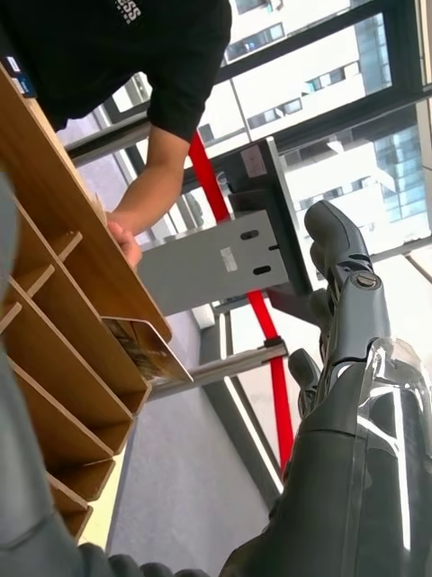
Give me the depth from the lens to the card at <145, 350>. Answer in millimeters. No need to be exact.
Roughly 229 millimetres.

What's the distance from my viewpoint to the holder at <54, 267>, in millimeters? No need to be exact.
Roughly 195 millimetres.

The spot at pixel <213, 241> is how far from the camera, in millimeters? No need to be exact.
Roughly 1046 millimetres.

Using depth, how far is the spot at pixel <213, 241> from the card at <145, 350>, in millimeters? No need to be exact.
Roughly 833 millimetres.

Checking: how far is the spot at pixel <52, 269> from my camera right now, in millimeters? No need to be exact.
Roughly 193 millimetres.

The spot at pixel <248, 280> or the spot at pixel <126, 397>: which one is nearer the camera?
The spot at pixel <126, 397>.

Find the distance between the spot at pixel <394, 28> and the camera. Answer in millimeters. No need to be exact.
Roughly 2784 millimetres.

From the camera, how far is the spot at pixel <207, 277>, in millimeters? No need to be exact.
Roughly 1091 millimetres.

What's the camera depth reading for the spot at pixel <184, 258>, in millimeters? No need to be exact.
Roughly 1078 millimetres.

